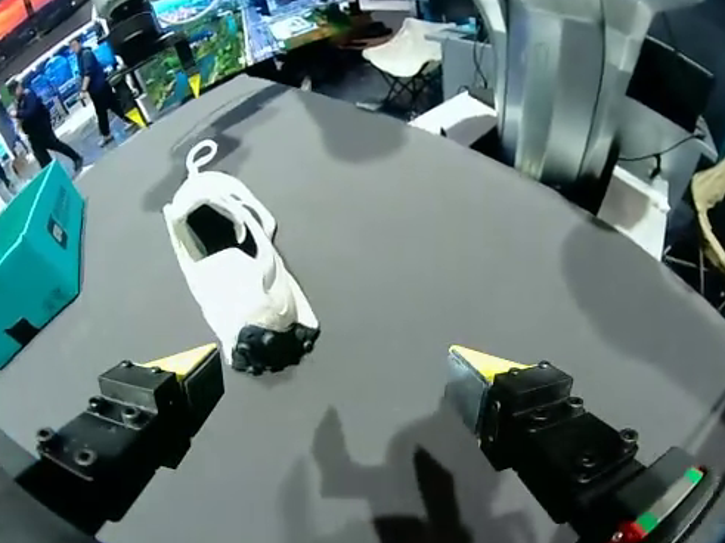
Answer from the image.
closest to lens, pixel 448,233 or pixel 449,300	Pixel 449,300.
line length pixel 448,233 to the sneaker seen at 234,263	8.8 inches.
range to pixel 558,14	13.1 inches.
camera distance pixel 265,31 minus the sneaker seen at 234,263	65.4 inches.
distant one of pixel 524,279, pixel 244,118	Pixel 244,118.
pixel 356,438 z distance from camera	8.7 inches.
